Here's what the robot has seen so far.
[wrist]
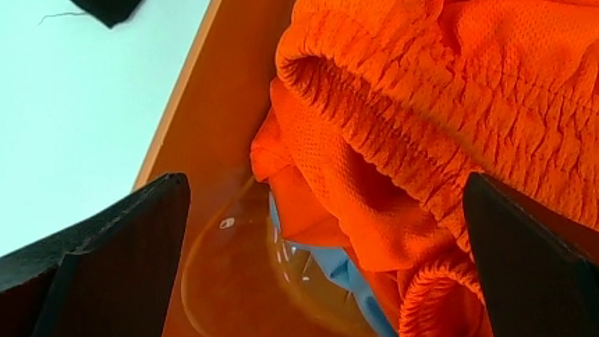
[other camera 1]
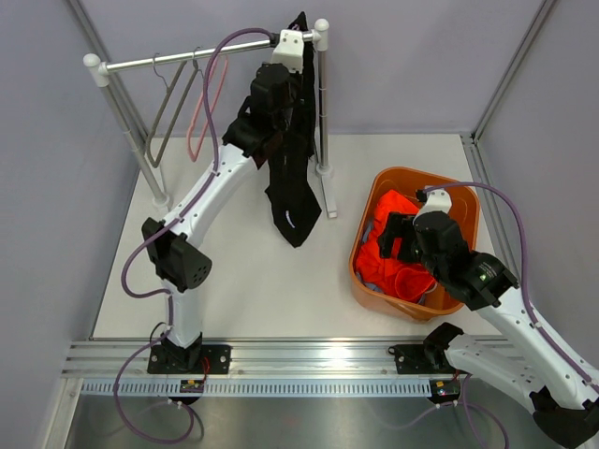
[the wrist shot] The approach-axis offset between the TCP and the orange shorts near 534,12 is 5.5 centimetres.
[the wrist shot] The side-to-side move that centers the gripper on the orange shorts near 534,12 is 6.7 centimetres right.
